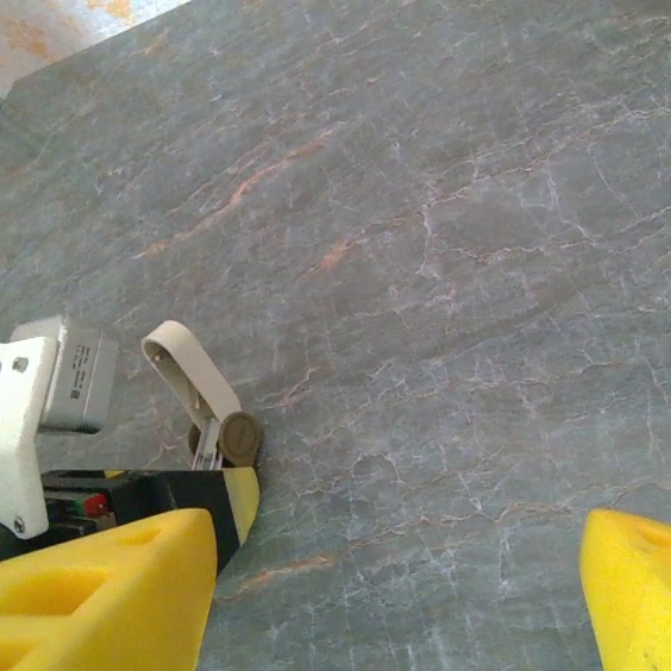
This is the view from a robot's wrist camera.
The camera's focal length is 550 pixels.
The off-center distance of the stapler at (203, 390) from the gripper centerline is 9.5 cm left.
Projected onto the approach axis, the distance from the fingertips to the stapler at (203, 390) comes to 15.7 cm.
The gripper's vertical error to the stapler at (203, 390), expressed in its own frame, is 7.0 cm down.
